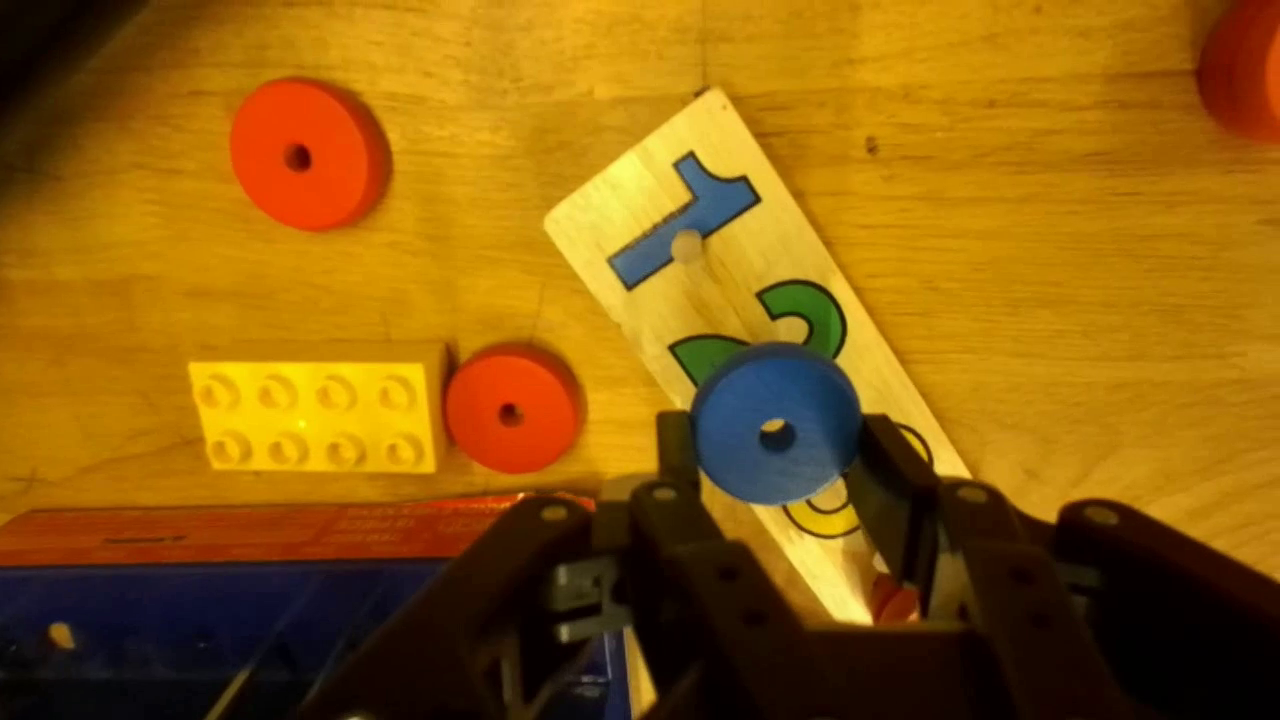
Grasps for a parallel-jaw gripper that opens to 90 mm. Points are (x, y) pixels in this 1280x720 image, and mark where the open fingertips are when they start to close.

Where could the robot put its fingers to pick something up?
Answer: [[288, 30], [344, 270]]

